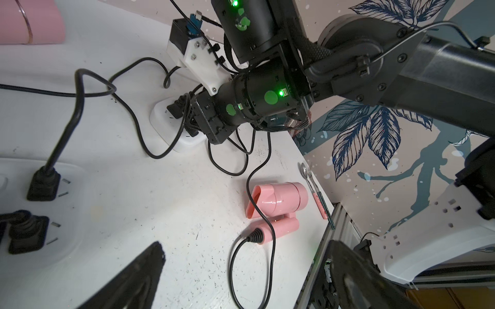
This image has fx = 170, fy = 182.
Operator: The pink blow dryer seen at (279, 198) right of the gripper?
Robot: yes
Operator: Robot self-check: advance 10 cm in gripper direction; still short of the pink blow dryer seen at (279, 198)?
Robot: yes
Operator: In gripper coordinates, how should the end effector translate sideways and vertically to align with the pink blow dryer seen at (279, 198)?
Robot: right 6.8 cm / down 15.6 cm
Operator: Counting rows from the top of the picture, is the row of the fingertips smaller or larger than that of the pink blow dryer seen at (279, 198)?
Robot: larger
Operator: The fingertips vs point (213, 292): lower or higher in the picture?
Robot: higher
